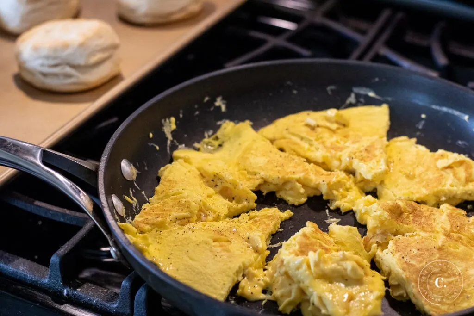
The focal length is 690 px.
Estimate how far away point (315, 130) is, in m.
0.467
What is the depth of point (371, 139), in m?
0.457
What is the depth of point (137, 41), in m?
0.564
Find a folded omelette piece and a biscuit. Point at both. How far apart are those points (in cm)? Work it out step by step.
Folded omelette piece: pixel (270, 168), depth ≈ 43.9 cm
Biscuit: pixel (68, 55), depth ≈ 48.8 cm
Offset in the image plane ≈ 16.1 cm
Depth offset = 48.8 − 43.9 = 4.9 cm
Distance = √(offset in the image plane² + depth offset²) = √(16.1² + 4.9²) = 16.8 cm
